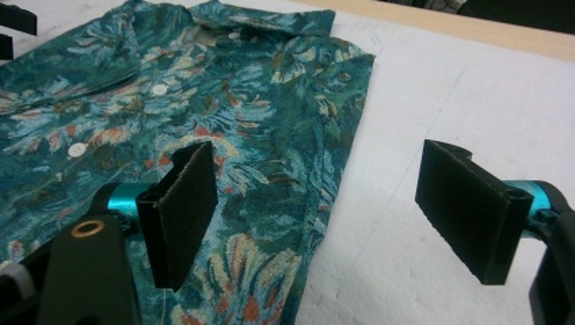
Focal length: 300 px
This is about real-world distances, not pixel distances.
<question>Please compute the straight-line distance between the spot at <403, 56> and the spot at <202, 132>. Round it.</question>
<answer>0.19 metres.</answer>
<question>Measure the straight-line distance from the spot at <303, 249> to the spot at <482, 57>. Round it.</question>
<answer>0.23 metres.</answer>
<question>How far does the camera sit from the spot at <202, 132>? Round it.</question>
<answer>0.23 metres.</answer>
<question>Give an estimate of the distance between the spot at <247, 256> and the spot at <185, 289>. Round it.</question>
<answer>0.04 metres.</answer>
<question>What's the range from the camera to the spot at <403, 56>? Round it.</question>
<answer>0.26 metres.</answer>
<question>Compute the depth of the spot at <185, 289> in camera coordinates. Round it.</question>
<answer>0.15 metres.</answer>
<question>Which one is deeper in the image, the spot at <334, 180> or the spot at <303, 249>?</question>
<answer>The spot at <334, 180>.</answer>
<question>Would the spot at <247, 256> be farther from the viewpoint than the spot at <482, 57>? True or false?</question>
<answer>False.</answer>
